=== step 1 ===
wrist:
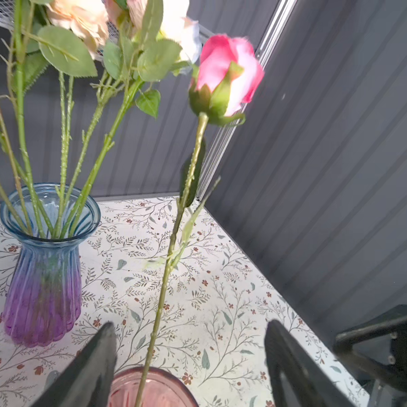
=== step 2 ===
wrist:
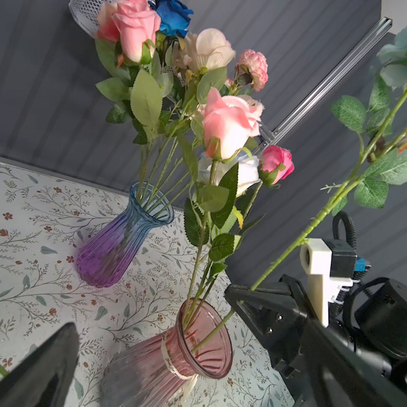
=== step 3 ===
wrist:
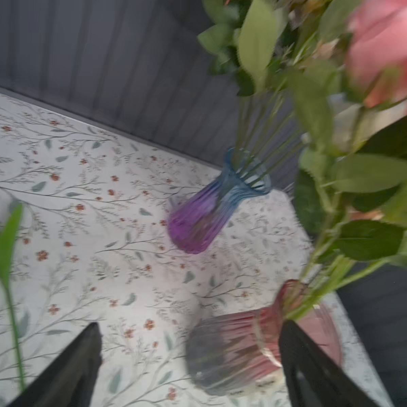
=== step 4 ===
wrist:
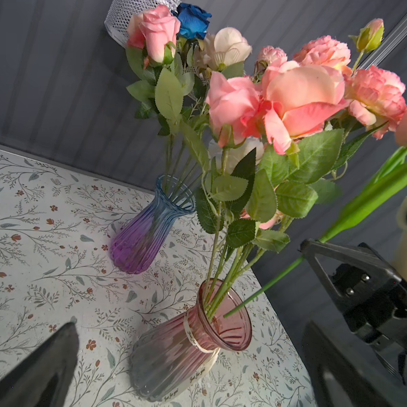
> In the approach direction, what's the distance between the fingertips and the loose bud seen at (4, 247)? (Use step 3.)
About 19.9cm, forward only.
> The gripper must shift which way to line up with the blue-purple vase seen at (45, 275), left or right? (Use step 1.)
Pretty sure it's left.
